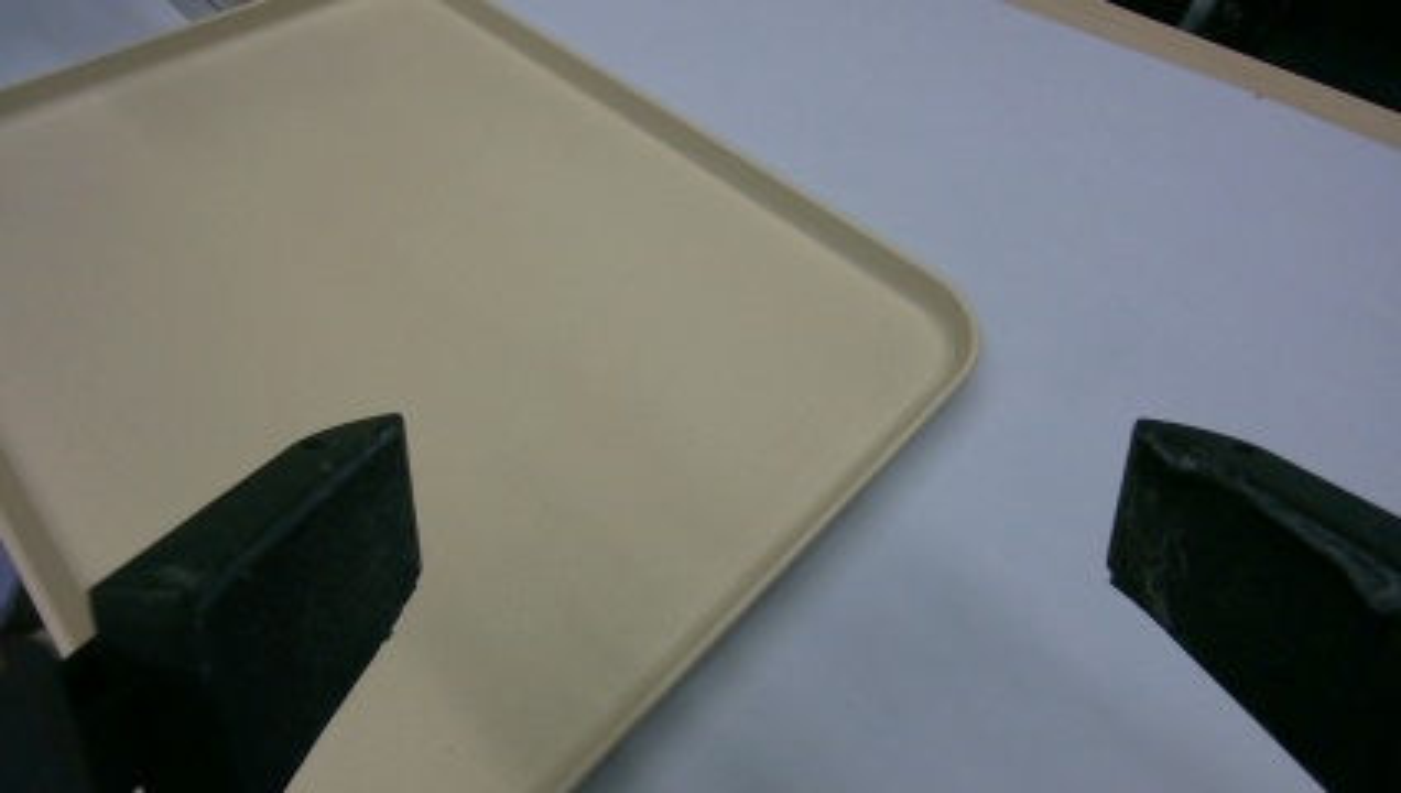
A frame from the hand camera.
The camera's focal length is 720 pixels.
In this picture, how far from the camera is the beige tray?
Around 0.244 m.

